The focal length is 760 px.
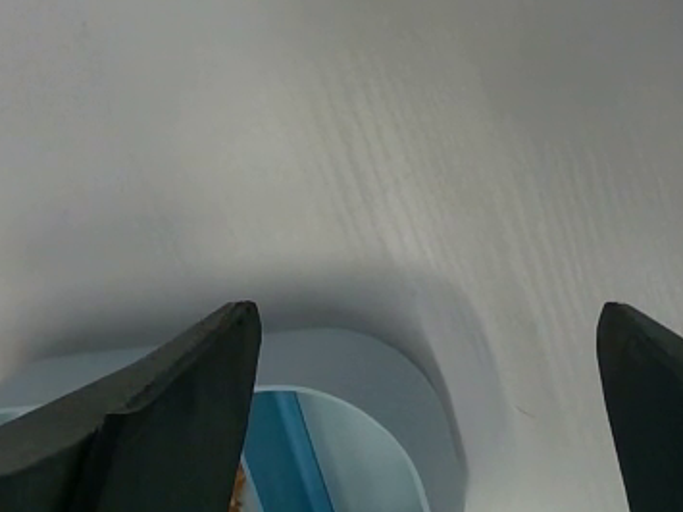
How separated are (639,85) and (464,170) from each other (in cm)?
5.5

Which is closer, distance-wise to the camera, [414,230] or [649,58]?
[649,58]

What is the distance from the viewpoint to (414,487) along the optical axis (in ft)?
0.889

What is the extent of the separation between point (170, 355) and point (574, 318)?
145mm

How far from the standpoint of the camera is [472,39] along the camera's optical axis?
0.203 m

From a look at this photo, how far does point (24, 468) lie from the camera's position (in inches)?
2.95

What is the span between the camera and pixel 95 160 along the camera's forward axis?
263 millimetres

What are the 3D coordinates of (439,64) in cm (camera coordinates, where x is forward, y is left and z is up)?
(20.9, -2.8, 5.4)

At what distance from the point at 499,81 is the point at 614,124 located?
0.111 ft

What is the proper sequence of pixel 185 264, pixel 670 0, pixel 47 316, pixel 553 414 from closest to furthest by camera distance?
pixel 670 0, pixel 553 414, pixel 185 264, pixel 47 316

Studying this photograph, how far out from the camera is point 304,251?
24.9 centimetres

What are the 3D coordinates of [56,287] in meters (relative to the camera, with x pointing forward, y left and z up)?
(0.292, 0.104, -0.011)

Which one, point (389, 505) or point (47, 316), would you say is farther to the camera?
point (47, 316)

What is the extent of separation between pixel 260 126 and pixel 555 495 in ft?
0.517

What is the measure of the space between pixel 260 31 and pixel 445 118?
2.38 inches

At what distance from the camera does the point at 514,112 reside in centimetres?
20.7

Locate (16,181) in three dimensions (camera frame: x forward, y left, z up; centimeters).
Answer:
(27.8, 11.3, 2.6)

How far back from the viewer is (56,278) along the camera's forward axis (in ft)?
0.952

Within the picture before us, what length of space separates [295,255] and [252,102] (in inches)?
2.00

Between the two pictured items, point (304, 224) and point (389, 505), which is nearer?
point (304, 224)

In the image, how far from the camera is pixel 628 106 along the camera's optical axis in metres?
0.195

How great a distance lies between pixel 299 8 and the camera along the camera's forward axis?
217mm

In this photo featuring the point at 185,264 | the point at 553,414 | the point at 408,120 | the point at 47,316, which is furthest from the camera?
the point at 47,316
